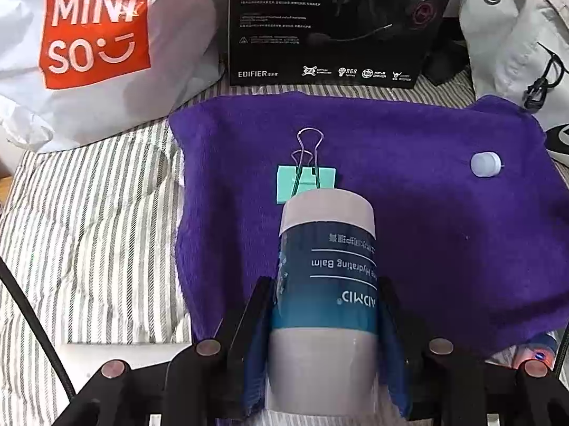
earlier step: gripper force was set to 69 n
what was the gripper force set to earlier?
69 n
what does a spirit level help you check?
it helps you check whether a surface is perfectly horizontal or vertical.
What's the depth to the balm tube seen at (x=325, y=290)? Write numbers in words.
nine centimetres
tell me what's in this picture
a black gripper is holding a white and blue tube over a purple cloth, with a teal binder clip and a small white cap-like object lying on the cloth and bags and a black box behind.
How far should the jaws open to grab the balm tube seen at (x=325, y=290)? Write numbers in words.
three centimetres
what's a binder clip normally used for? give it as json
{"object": "binder clip", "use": "holding sheets of paper together"}
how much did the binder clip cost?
the photo can't tell me what it cost.
